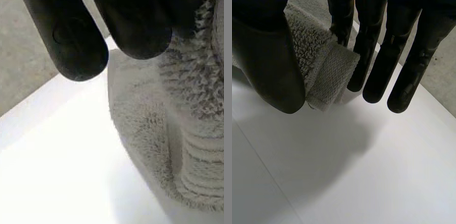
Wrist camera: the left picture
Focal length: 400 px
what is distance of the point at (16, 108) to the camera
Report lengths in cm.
Roughly 62.5 centimeters from the viewpoint.
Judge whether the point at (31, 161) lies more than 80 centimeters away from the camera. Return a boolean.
False
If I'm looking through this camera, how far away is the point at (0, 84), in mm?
Its depth is about 631 millimeters.
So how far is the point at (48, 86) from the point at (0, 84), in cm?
Close to 7.5 centimeters.
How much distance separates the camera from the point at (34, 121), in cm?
Around 51.7 centimeters.
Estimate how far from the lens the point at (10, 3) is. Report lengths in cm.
The camera is 59.7 centimeters from the point at (10, 3).
